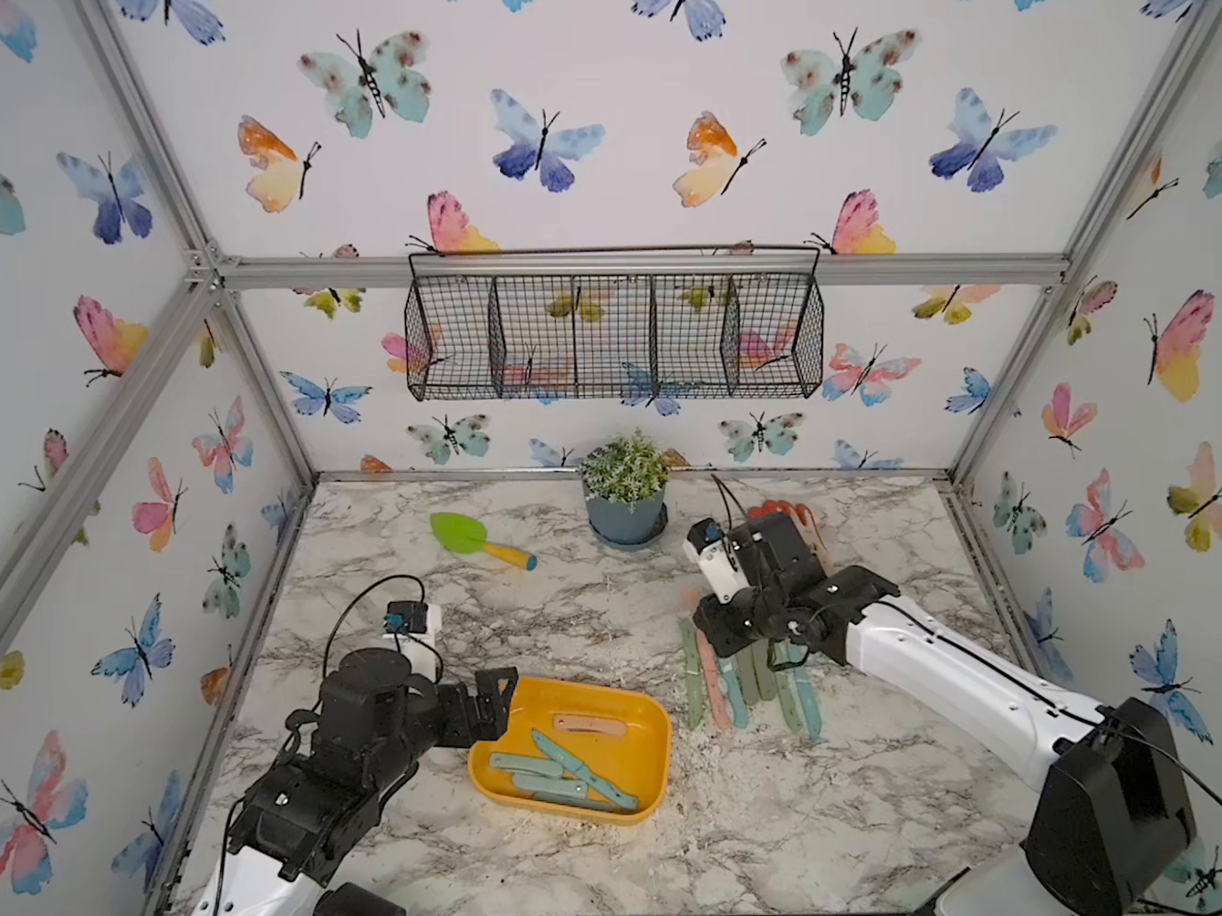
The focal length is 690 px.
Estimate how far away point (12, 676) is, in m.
0.673
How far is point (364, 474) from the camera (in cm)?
126.7
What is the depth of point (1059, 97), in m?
0.810
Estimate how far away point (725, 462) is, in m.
1.271
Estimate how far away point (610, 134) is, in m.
0.847
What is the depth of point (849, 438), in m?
1.225
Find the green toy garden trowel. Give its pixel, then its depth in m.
(464, 534), 1.155 m
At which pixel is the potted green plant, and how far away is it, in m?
(626, 478), 1.012 m
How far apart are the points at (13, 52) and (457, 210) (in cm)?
45.4
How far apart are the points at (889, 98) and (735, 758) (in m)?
0.835
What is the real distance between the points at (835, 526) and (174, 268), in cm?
105.1
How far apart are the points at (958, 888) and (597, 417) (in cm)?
84.7
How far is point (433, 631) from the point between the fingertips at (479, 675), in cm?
11.3
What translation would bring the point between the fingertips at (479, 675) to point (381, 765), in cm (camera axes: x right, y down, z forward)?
-5.0, 4.0, -18.2
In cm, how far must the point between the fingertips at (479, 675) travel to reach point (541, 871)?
26.4
